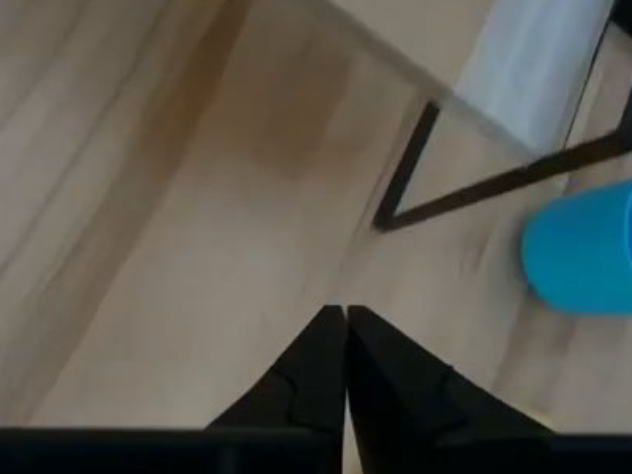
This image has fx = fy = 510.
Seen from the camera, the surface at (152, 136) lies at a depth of 12 in.
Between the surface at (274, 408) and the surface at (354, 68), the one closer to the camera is the surface at (274, 408).
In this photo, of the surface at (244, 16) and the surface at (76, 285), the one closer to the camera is the surface at (76, 285).
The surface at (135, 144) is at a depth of 11 in.
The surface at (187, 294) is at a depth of 11 in.
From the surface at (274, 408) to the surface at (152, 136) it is 10 in.
